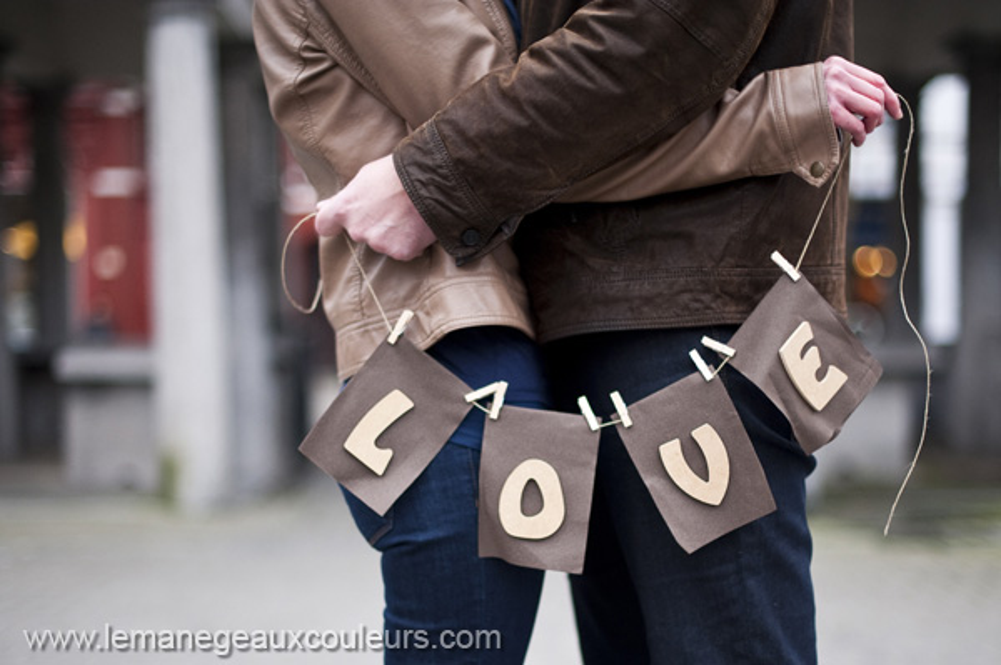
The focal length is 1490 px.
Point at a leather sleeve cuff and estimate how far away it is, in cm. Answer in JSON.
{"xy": [447, 197], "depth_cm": 136.9}
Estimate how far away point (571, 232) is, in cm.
144.1
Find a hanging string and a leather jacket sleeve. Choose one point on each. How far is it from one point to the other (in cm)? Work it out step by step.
Hanging string: at (910, 322), depth ≈ 147.9 cm
Leather jacket sleeve: at (731, 142), depth ≈ 138.5 cm
Gap in the image plane ≈ 25.5 cm
Depth gap = 147.9 − 138.5 = 9.4 cm
Distance = √(gap in the image plane² + depth gap²) = √(25.5² + 9.4²) = 27.2 cm
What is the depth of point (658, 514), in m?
1.43
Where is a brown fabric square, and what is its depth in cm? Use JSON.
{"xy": [811, 367], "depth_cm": 142.7}
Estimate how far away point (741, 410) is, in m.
1.43
